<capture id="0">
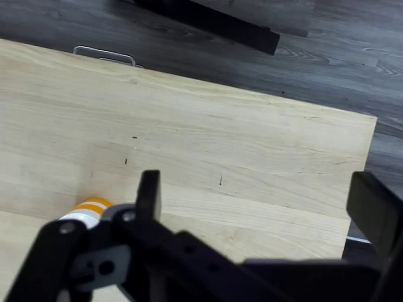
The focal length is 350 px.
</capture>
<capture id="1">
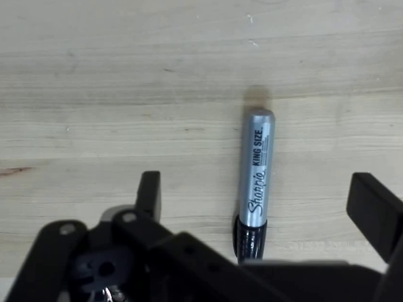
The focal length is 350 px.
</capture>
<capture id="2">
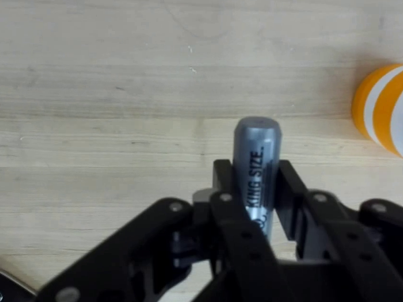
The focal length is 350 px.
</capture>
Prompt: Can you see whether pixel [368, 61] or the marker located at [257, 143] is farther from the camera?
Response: Pixel [368, 61]

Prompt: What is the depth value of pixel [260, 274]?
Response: 82 mm

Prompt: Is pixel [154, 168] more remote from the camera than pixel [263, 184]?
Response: Yes

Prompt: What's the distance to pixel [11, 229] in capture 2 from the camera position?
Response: 308 mm

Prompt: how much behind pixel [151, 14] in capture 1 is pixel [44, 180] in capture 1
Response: 58 mm

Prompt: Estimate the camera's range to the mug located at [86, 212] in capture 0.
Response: 415 mm

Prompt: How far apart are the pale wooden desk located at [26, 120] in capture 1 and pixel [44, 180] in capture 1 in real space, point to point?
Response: 53 mm

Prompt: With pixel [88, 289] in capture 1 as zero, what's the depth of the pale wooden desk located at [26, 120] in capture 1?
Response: 154 mm

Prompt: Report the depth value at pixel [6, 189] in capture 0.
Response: 484 mm

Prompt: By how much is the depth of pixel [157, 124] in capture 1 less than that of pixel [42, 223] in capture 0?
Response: 228 mm

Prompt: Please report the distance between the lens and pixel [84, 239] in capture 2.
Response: 315 mm

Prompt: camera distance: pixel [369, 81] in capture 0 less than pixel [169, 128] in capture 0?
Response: No

